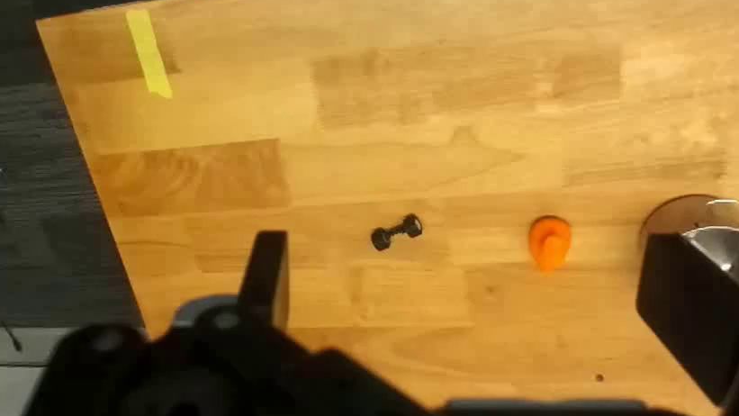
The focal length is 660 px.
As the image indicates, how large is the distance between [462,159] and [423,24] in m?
0.13

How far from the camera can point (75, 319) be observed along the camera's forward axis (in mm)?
2107

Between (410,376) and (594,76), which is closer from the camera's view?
(594,76)

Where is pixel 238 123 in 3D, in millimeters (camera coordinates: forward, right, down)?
(661, -132, -85)

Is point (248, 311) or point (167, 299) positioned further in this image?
point (167, 299)

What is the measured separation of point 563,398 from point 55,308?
183.9 centimetres

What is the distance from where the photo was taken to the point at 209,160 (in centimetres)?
68.8

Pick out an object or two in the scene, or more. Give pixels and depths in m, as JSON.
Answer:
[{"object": "duck", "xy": [550, 241], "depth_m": 0.625}, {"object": "pot", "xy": [734, 255], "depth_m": 0.612}]

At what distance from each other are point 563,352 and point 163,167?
0.47 metres

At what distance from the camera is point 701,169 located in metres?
0.59

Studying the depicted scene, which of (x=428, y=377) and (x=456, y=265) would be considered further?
(x=428, y=377)

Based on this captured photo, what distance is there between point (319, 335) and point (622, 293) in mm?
328

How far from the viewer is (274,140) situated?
2.166ft

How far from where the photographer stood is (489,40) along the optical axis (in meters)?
0.57

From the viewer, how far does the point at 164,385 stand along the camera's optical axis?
10.9 centimetres

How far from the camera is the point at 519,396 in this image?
2.444 ft

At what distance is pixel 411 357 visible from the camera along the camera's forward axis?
74.9 cm

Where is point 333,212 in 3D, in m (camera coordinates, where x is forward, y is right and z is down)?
(0.683, -0.038, 0.004)
